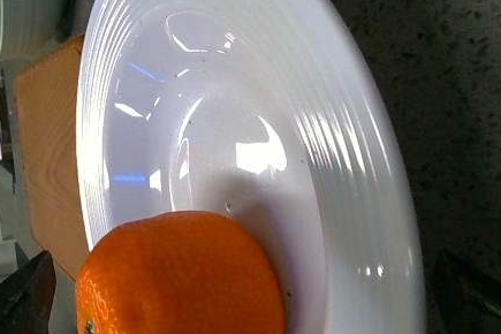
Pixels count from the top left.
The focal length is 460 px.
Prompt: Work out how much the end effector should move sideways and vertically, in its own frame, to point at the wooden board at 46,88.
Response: 0.144m to the left; 0.081m down

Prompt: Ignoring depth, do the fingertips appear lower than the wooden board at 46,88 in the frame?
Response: yes

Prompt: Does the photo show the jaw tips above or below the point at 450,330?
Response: above

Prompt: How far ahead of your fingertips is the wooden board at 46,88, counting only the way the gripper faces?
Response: 0.314m

